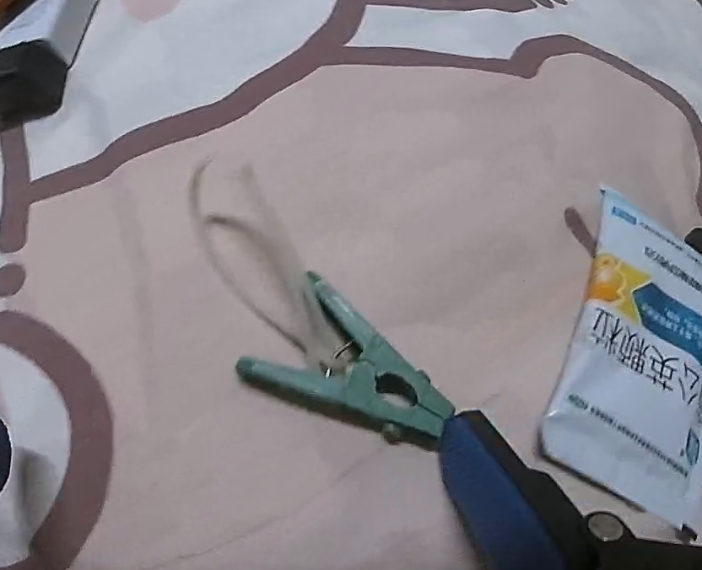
### Relative to the blue-white medicine sachet at (640, 349), how far back does the printed bedsheet at (395, 163) sit?
[A] 23mm
[B] 45mm
A

### Relative to the spot at pixel (26, 502), how far back does the spot at pixel (466, 267) sit?
[A] 38mm
[B] 61mm
A

### Relative to the spot at pixel (497, 487), how far back does the spot at pixel (615, 307) sit?
[A] 27mm
[B] 50mm
[C] 15mm
[D] 93mm
B

### Relative to the spot at pixel (99, 494), how far back does the spot at pixel (440, 340) sit?
[A] 43mm
[B] 77mm
[C] 14mm
[D] 25mm
D

